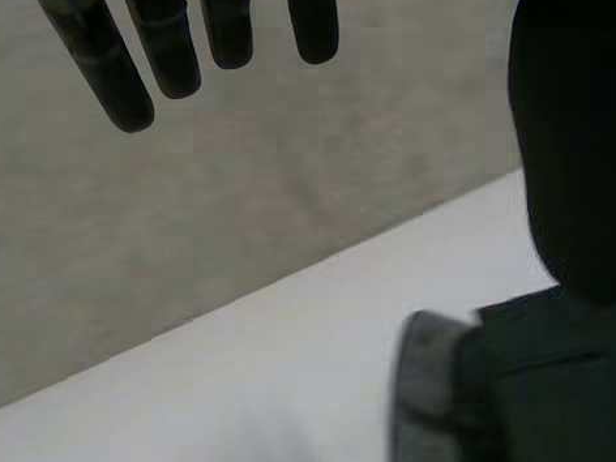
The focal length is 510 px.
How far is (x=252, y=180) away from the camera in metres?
0.678

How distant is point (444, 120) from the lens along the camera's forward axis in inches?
29.39

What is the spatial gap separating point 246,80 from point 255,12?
0.278ft

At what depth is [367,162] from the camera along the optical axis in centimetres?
72.2

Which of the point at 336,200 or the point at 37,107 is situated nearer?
the point at 37,107

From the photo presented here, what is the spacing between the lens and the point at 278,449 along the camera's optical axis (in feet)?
1.397

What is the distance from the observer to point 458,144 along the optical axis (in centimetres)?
76.1

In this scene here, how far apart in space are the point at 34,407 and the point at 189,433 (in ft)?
0.784

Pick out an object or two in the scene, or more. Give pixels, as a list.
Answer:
- shorts (593, 426)

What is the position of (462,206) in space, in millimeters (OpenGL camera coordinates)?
(230, 36, -757)

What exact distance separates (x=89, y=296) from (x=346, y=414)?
0.371 m

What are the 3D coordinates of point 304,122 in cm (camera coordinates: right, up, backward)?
(-0.4, 14.6, -68.4)

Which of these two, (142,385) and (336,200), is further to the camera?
(336,200)

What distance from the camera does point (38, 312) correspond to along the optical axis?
0.629 m

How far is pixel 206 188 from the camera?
0.662 metres

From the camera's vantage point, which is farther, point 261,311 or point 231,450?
point 261,311

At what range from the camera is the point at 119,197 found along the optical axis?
0.632m
